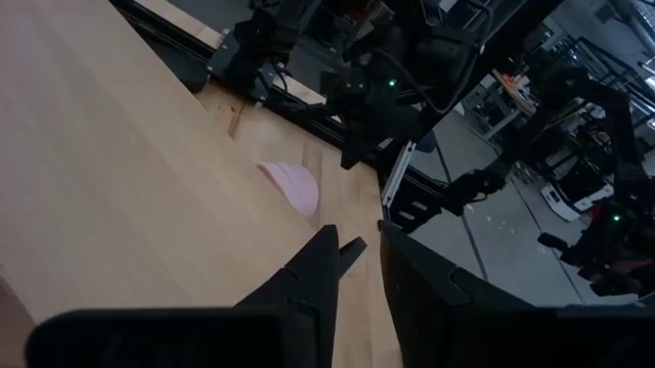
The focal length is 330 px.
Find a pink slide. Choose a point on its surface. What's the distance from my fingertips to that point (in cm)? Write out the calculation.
Where the fingertips would meet: at (360, 245), depth ≈ 11.0 cm
Pink slide: at (292, 178), depth ≈ 56.2 cm
Ahead = object depth - fingertip depth = 56.2 - 11.0 = 45.2 cm
Right of the fingertips ≈ -7.3 cm
Down from the fingertips ≈ -3.4 cm
Distance = sqrt(ahead^2 + right^2 + down^2) = sqrt(45.2^2 + (-7.3)^2 + (-3.4)^2) = 45.9 cm
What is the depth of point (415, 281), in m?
0.074
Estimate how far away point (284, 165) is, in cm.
58.3
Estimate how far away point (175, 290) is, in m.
0.210
